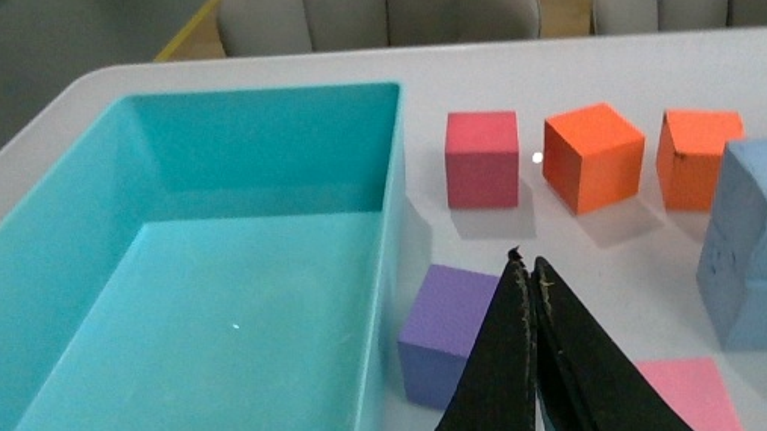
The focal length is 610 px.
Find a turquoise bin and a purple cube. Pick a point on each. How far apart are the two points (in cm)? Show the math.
Turquoise bin: at (201, 272), depth ≈ 46.4 cm
Purple cube: at (450, 331), depth ≈ 32.9 cm
Difference across the image ≈ 19.3 cm
Depth difference = 46.4 − 32.9 = 13.5 cm
Straight-line distance = √(difference across the image² + depth difference²) = √(19.3² + 13.5²) = 23.6 cm
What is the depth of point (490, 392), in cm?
6.9
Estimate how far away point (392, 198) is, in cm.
38.7
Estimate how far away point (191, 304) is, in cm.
43.9
